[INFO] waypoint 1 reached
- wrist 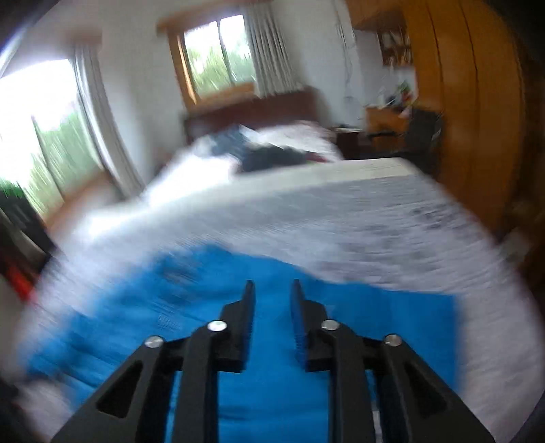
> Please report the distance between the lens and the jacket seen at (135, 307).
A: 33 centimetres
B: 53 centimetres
A
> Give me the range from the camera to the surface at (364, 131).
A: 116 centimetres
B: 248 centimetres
B
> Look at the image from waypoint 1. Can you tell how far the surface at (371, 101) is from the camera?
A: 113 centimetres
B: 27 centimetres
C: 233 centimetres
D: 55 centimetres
C
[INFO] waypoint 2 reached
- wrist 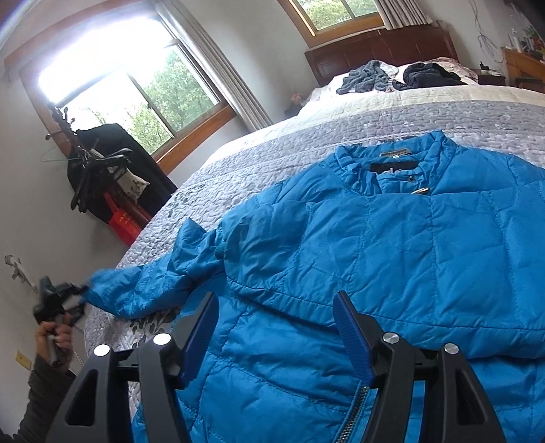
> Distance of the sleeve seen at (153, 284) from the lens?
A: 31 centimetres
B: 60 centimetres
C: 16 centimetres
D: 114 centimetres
A
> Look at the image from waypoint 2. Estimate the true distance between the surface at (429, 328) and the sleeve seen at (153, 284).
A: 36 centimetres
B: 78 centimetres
A
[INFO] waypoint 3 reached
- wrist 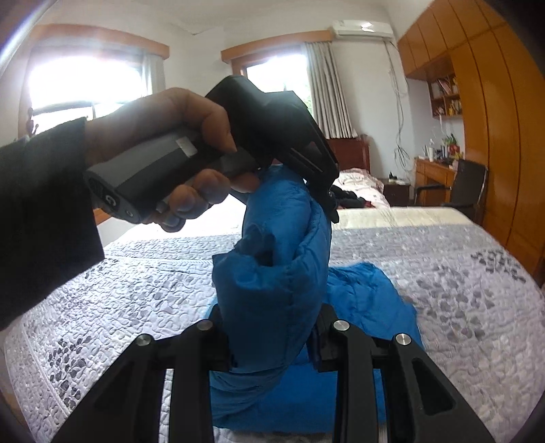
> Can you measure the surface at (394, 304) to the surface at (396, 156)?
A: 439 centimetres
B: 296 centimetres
B
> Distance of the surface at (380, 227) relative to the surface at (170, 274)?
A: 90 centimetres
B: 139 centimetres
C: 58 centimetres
C
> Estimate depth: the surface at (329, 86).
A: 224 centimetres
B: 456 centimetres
A
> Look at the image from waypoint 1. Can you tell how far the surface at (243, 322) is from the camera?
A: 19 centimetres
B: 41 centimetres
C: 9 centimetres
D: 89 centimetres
C
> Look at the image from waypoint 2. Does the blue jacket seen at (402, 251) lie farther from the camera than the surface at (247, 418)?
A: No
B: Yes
B
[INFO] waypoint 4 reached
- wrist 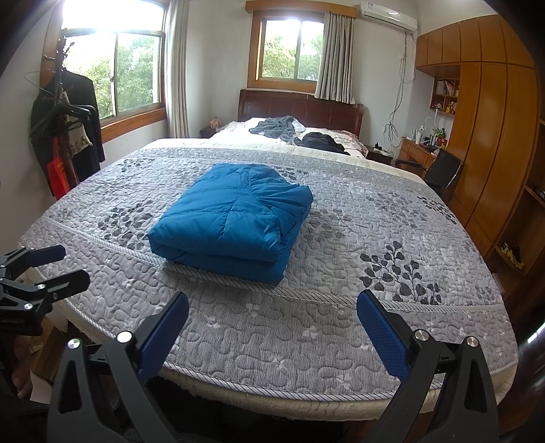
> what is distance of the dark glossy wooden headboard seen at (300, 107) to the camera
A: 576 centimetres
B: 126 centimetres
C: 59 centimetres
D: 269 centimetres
D
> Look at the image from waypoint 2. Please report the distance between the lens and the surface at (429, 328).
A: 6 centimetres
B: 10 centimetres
B
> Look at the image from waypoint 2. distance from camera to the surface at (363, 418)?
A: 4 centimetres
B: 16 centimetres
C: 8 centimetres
C
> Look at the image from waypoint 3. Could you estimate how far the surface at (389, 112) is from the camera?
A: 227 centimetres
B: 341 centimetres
A
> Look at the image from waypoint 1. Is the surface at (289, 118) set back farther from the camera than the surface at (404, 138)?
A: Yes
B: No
A
